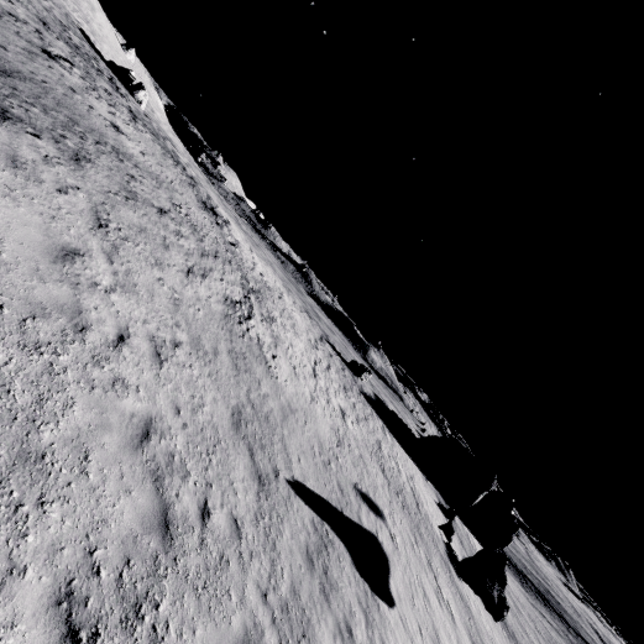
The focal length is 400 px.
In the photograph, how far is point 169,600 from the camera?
5.68m

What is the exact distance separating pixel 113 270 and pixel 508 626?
45.2m

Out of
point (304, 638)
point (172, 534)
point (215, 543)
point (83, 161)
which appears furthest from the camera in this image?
point (83, 161)

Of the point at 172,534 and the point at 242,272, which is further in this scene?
the point at 242,272

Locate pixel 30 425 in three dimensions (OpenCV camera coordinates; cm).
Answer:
(-399, 143, 539)

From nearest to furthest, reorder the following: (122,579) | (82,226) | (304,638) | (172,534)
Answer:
(122,579)
(172,534)
(304,638)
(82,226)

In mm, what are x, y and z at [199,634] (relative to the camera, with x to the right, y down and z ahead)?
(-1826, 4667, 5759)

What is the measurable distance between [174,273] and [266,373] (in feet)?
16.7

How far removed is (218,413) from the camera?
10417 millimetres

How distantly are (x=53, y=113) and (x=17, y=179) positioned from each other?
514cm

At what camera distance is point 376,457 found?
2495cm

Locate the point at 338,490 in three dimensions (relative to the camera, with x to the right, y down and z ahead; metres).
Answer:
(0.62, 6.61, 15.27)

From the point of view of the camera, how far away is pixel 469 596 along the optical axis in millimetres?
27032

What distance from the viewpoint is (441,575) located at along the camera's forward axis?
74.8 ft

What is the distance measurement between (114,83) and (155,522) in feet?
95.7

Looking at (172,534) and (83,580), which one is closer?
(83,580)

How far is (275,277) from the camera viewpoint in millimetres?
35297

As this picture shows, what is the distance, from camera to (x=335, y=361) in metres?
32.8

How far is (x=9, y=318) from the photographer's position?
616 cm

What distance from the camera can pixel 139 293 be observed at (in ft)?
33.9

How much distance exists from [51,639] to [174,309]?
28.3 ft

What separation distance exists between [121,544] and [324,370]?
2099cm

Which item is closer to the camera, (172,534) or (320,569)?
(172,534)
